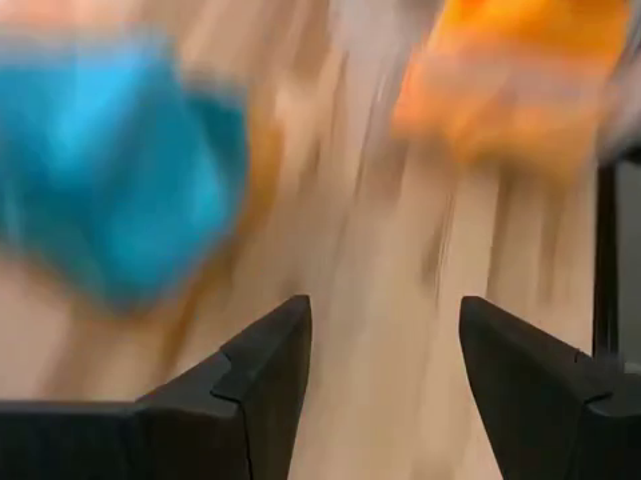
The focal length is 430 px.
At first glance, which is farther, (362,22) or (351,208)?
(362,22)

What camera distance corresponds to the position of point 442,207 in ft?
1.260

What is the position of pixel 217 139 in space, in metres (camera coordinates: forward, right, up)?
(0.320, -0.075, 0.073)

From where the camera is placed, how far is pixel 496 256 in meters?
0.367

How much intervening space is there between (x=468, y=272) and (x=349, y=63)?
244mm

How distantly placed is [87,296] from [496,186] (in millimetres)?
359

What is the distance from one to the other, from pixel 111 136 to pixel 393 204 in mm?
224

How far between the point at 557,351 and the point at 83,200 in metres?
0.249

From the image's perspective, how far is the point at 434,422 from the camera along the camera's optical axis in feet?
1.038

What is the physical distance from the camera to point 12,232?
260mm

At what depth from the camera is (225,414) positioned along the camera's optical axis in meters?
0.055

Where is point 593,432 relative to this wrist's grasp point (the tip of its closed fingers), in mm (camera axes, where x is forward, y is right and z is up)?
(-53, 19, -6)

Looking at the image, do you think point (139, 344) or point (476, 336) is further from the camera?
point (139, 344)

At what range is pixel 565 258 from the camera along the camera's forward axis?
0.368 metres

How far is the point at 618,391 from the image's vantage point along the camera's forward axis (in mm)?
59

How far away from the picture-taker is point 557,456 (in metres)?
0.063

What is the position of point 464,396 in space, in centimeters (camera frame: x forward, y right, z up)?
(32.3, 11.0, -12.1)

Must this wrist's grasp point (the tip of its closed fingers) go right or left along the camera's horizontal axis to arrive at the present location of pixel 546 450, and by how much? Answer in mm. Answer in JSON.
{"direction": "right", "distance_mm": 18}

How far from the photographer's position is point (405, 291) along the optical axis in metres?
0.354

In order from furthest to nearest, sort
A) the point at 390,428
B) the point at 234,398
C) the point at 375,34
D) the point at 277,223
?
the point at 375,34
the point at 277,223
the point at 390,428
the point at 234,398

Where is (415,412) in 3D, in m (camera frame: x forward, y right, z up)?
(0.319, 0.072, -0.130)

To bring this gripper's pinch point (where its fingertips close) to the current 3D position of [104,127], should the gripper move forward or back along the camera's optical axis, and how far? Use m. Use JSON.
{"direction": "forward", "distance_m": 0.158}

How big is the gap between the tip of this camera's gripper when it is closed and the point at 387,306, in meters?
0.245

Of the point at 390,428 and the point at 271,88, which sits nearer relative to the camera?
the point at 390,428

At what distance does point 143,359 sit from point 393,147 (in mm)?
277

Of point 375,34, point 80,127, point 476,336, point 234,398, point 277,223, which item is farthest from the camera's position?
point 375,34

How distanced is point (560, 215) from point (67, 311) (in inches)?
16.65
